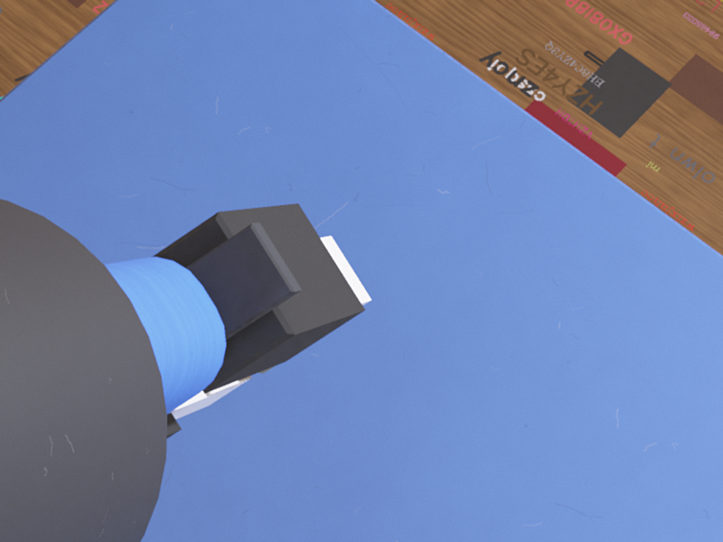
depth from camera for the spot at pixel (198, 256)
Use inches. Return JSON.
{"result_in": 14.7}
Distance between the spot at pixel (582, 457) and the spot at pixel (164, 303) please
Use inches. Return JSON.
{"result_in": 11.9}
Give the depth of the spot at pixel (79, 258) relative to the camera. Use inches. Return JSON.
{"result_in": 11.7}
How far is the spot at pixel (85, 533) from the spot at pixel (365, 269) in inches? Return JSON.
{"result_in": 14.9}
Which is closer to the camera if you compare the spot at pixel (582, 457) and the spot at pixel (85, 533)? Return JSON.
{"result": "spot at pixel (85, 533)"}
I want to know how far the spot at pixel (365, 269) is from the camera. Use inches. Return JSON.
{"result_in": 25.6}
